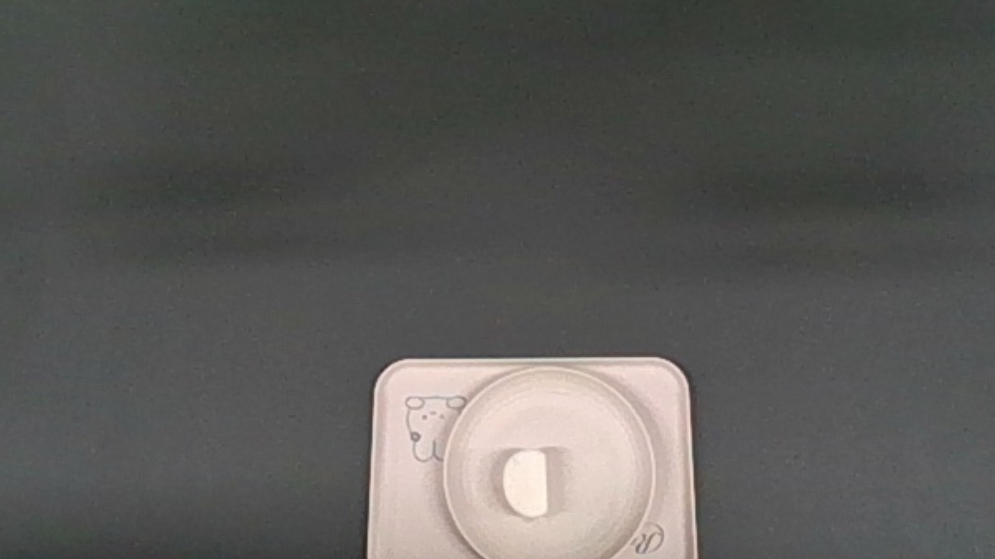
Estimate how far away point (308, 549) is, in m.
1.01
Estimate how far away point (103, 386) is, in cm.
107.1
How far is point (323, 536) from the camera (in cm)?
101.6
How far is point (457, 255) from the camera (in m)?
1.11
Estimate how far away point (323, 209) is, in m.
1.13
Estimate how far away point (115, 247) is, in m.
1.12
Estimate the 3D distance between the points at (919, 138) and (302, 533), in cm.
73.9
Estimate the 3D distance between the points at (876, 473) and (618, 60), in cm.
49.9
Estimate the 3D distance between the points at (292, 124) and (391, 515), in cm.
42.9
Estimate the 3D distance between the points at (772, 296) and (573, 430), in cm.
24.1
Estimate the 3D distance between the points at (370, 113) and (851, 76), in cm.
51.9
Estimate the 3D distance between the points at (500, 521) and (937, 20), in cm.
71.0
